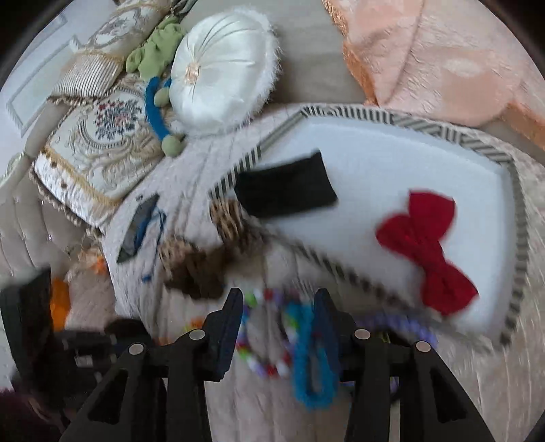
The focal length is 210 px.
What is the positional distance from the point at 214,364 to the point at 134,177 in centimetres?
63.5

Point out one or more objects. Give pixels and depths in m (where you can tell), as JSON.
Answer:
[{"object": "many-colour bead bracelet", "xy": [262, 340]}, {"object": "blue bead bracelet", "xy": [312, 360]}, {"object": "red bow", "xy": [429, 251], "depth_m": 0.127}]

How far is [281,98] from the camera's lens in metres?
0.47

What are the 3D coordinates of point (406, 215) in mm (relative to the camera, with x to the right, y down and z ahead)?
(109, -21, 148)

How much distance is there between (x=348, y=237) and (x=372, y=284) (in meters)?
0.07

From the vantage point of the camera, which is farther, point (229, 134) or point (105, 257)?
point (105, 257)

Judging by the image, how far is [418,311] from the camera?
0.351 feet

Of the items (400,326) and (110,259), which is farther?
(110,259)

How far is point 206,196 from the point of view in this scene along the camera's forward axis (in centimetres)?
31.5

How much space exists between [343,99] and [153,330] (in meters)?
0.56

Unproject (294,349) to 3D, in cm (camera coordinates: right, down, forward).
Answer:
(1.4, 7.6, 13.5)

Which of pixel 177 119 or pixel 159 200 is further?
pixel 177 119

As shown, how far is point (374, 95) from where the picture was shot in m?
0.30

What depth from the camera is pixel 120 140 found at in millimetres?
453

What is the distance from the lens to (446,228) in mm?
128

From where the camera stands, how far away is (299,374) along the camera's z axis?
4.91 inches

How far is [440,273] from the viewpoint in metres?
0.12

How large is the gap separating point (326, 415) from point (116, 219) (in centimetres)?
63.0
